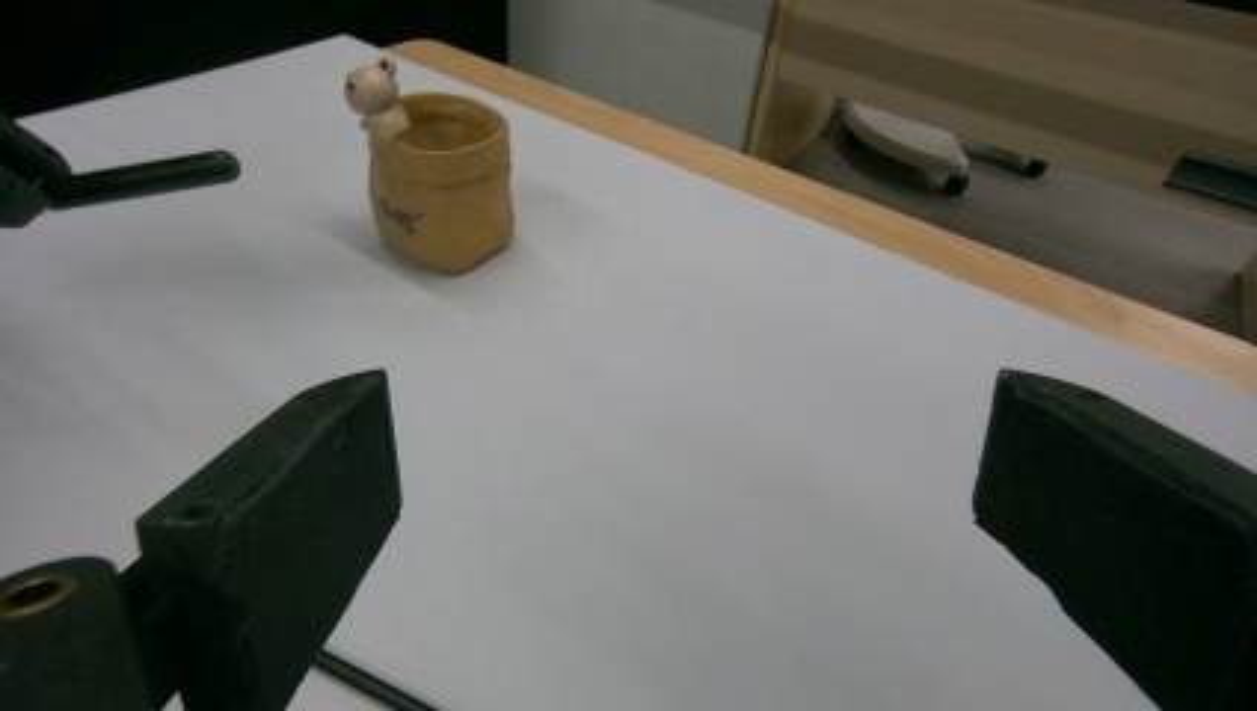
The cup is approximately 78 mm in width.
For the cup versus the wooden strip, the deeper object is the wooden strip.
